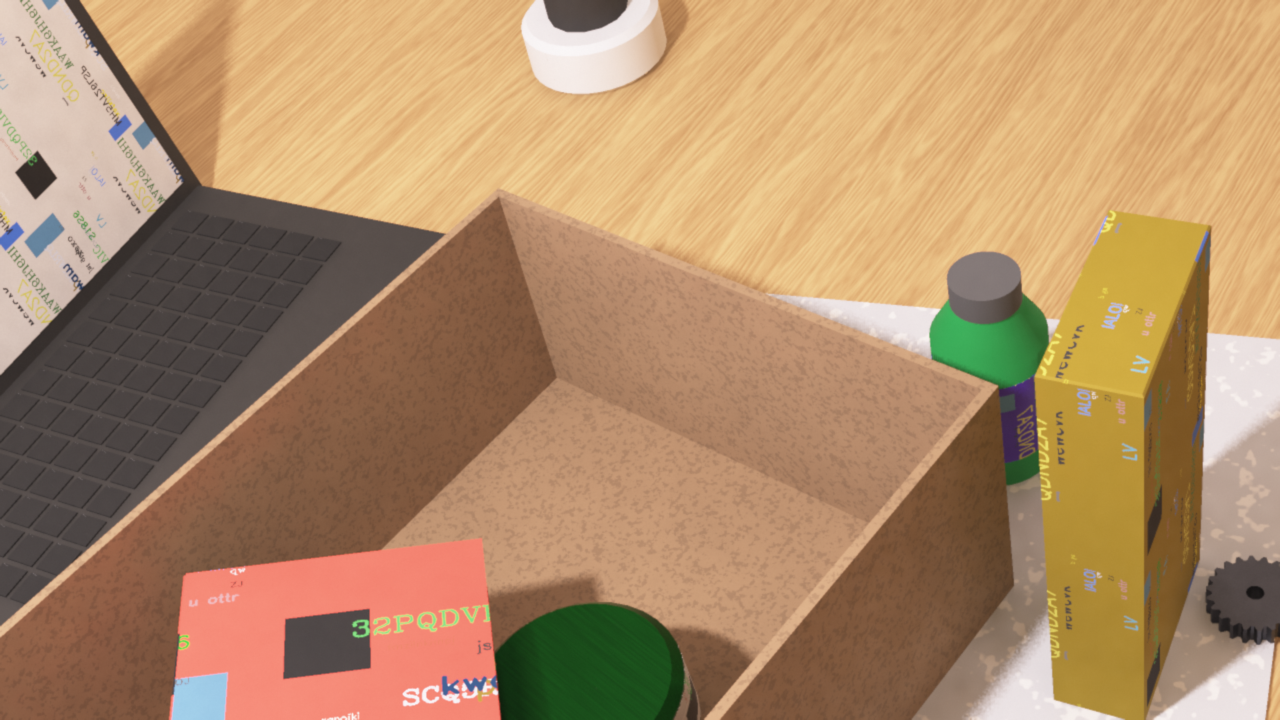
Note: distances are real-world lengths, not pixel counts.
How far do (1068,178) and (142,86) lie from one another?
0.601 meters

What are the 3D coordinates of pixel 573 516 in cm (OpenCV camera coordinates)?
(-3.0, 7.2, 81.8)

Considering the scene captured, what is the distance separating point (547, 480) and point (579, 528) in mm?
36

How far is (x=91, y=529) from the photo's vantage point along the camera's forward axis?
2.829ft

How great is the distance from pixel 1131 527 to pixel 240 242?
56.8cm

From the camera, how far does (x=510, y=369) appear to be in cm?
85.5

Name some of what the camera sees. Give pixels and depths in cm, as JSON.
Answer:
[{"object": "laptop", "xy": [136, 294], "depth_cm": 98.8}]

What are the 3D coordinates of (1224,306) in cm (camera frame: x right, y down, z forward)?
(27.4, -2.5, 84.0)

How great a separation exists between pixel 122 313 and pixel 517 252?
273 millimetres

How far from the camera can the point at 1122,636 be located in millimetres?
655

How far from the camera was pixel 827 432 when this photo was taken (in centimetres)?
75.5

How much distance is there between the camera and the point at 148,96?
115.5cm

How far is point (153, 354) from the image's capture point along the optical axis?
0.947 meters

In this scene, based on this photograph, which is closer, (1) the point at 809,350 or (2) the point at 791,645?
(2) the point at 791,645

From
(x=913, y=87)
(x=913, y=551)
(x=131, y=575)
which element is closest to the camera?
(x=913, y=551)

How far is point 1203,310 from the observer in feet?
2.070

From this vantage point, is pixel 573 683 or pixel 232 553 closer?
pixel 573 683

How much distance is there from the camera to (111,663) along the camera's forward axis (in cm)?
72.1
